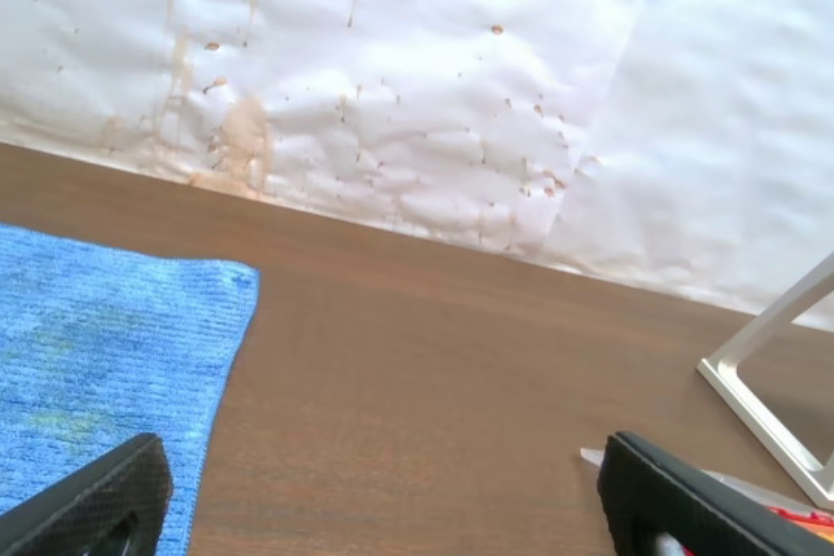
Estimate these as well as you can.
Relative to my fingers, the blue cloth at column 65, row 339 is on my left.
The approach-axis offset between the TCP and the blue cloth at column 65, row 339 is 19.2 cm.
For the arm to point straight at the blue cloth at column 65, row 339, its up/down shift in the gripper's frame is 10.8 cm down.
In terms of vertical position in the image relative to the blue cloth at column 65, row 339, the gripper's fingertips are further down.
